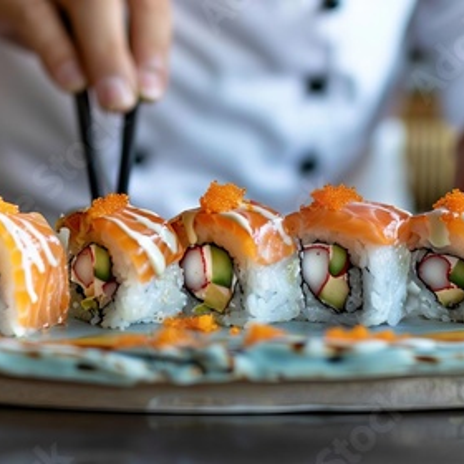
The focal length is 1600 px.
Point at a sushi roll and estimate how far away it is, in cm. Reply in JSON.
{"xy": [237, 259], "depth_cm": 58.1}
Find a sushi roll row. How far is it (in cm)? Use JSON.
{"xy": [275, 262], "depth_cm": 58.0}
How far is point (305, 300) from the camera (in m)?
0.59
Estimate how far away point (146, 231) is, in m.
0.57
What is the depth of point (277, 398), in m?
0.50
